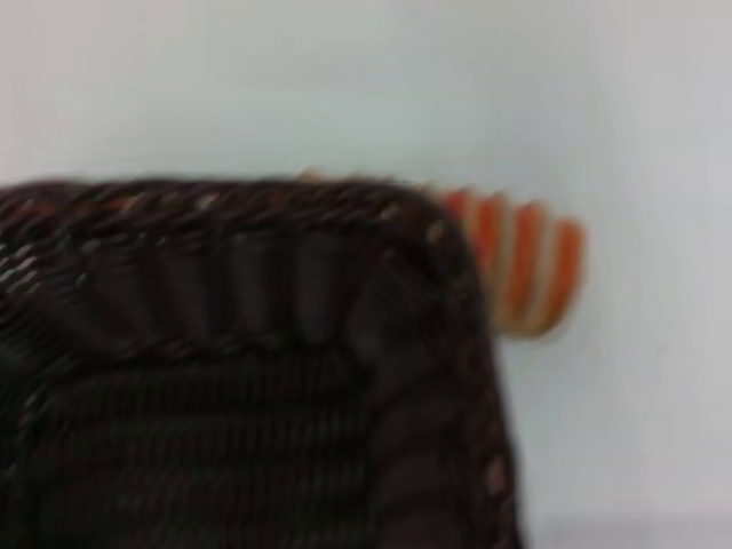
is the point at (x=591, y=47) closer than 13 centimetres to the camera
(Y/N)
N.
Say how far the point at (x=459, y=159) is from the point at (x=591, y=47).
7.8 centimetres.
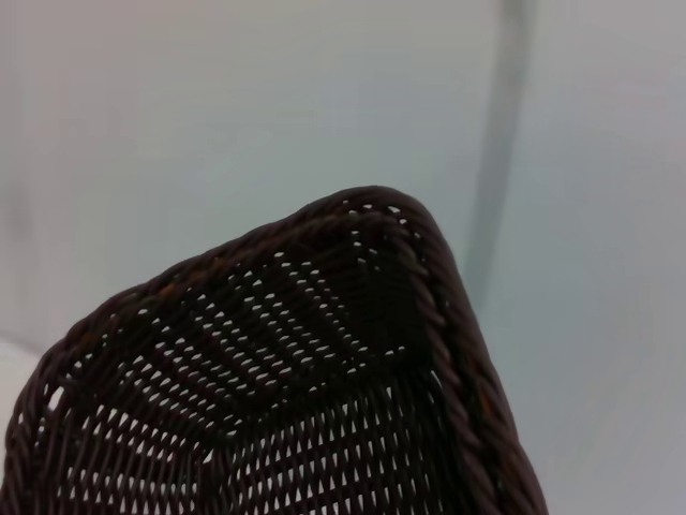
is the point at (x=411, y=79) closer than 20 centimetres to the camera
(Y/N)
N.
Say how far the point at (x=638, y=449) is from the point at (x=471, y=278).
14.5 centimetres.
